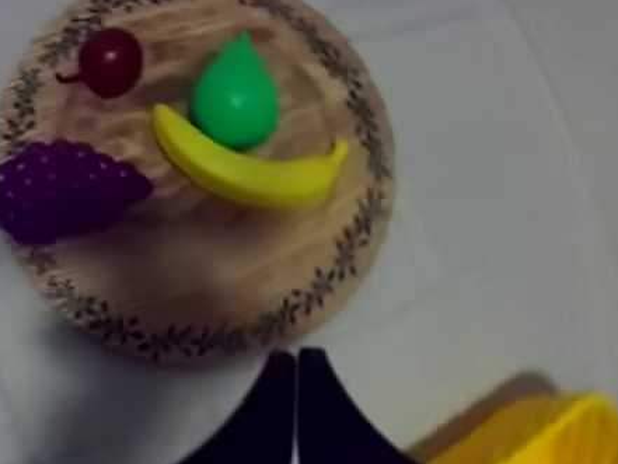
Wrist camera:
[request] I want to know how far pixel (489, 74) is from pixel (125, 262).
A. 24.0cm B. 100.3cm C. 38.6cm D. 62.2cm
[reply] C.
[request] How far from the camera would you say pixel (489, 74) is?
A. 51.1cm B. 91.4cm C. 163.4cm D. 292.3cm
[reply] A.
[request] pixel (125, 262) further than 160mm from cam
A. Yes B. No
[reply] A.
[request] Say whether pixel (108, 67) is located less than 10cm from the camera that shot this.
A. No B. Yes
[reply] A.
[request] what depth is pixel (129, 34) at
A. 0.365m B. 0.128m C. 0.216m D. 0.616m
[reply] A.
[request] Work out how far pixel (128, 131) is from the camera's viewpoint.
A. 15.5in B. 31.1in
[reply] A.
